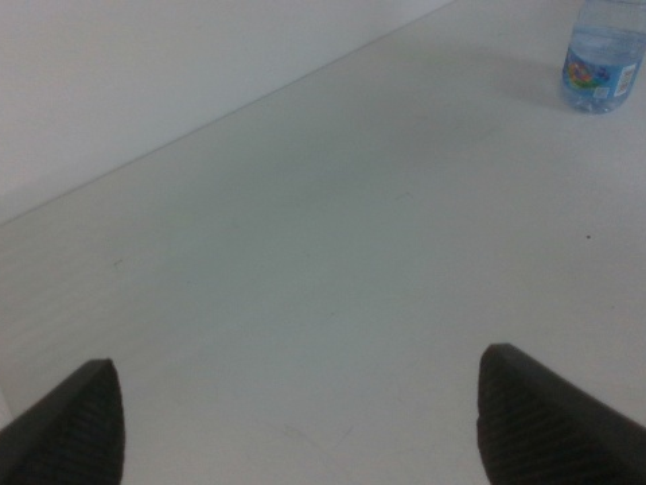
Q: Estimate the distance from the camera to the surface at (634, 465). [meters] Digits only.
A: 0.078
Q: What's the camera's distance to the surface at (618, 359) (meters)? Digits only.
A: 0.451
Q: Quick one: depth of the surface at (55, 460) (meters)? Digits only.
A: 0.086
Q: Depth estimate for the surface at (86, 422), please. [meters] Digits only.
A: 0.097
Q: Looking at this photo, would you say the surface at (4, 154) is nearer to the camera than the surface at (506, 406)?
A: No.
